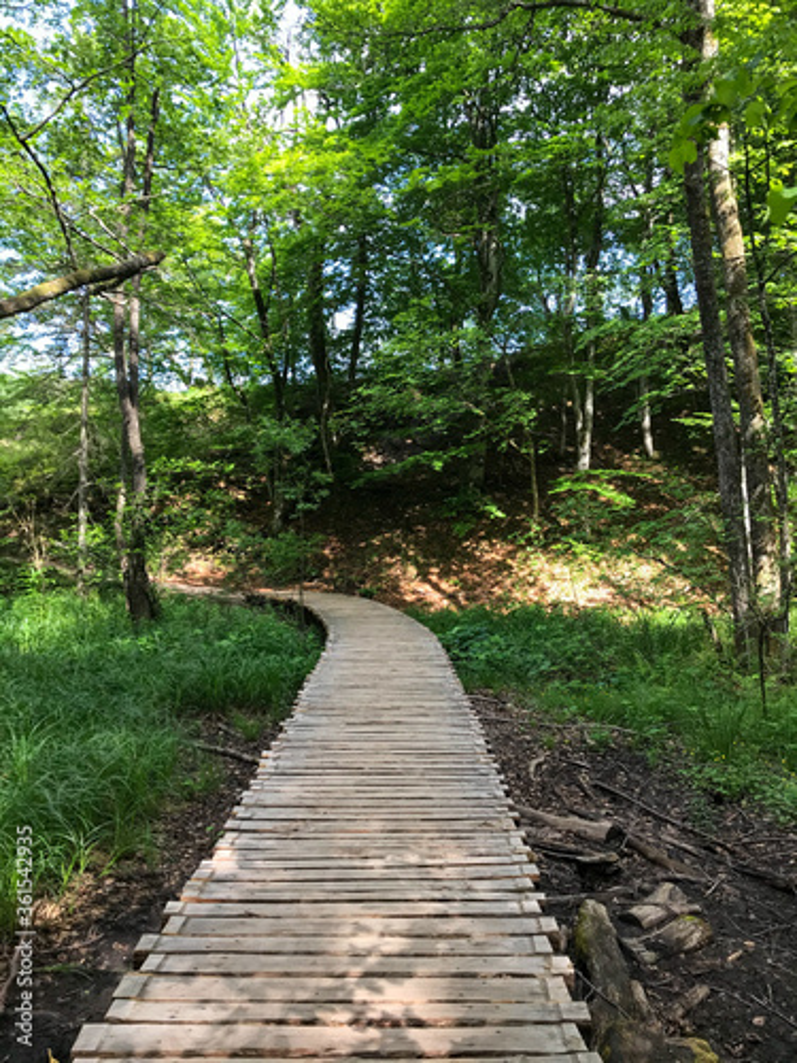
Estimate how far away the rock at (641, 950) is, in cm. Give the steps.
Edges: (621, 938), (654, 964)
Real span: about 24.2 cm
Span in pixels = sqrt((654 - 621)^2 + (964 - 938)^2) = 42 px
Focal length: about 540 px
Distance = focal length * real span / span in pixels = 540 * 24.2 / 42 = 311.1 cm
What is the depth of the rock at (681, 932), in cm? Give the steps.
Edges: (655, 948), (708, 922)
Real span: about 35.0 cm
Span in pixels = sqrt((708 - 655)^2 + (948 - 922)^2) = 59 px
Distance = focal length * real span / span in pixels = 540 * 35.0 / 59 = 320.3 cm
